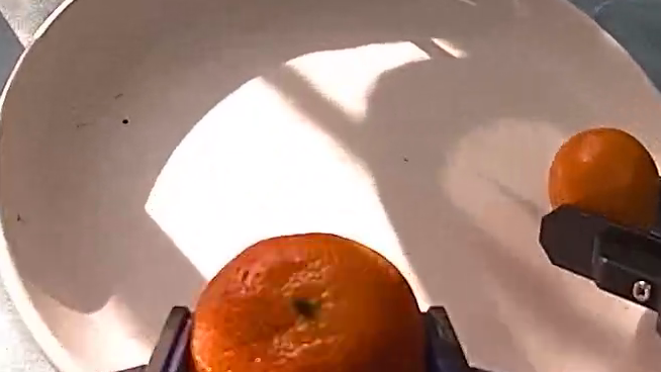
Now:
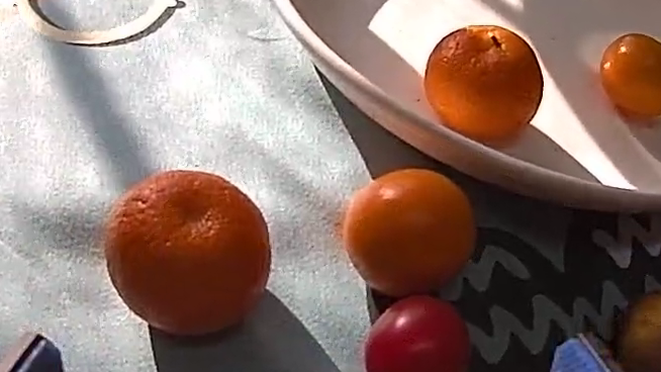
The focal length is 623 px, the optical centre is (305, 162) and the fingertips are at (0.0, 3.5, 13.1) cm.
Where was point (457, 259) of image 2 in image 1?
out of view
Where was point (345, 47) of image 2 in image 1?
[108, 253]
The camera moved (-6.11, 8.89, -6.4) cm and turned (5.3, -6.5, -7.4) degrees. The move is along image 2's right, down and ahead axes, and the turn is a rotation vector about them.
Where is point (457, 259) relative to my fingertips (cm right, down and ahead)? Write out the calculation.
Match in image 1: out of view, so can't triangulate
Depth by eye ≈ 17.7 cm
Right of the camera = (x − centre x) × depth ÷ focal length = (457 − 305) × 17.7 ÷ 623 = 4.3 cm
Down from the camera = (y − centre y) × depth ÷ focal length = (259 − 162) × 17.7 ÷ 623 = 2.8 cm
From the fingertips = (right, down, depth) − fingertips = (4.3, 2.8, 17.7) − (0.0, 3.5, 13.1) = (4.3, -0.7, 4.6) cm
Would the fingertips close on that exact spot? no
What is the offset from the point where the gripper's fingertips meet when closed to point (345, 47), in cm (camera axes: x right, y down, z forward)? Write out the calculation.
Match in image 1: (108, 253)
Lens distortion: small
With the camera's turn undone = (108, 253) rotated by (-5.3, 6.5, 7.4) degrees = (167, 288)
Shift in y = 288 − 47 = 241 px
Pixels from centre = 288 − 162 = 126 px
Depth = (focal length × move down − pixels from centre × move ahead) ÷ shift = (623 × 8.89 − 126 × (-6.4)) ÷ 241 = (5538.47 − (-806.4)) ÷ 241 = 6344.87 ÷ 241 = 26.3 cm
Right of the camera = (x − centre x) × depth ÷ focal length = (345 − 305) × 26.3 ÷ 623 = 1.7 cm
Down from the camera = (y − centre y) × depth ÷ focal length = (47 − 162) × 26.3 ÷ 623 = -4.9 cm
From the fingertips = (right, down, depth) − fingertips = (1.7, -4.9, 26.3) − (0.0, 3.5, 13.1) = (1.7, -8.4, 13.2) cm
Would the fingertips close on that exact spot? no
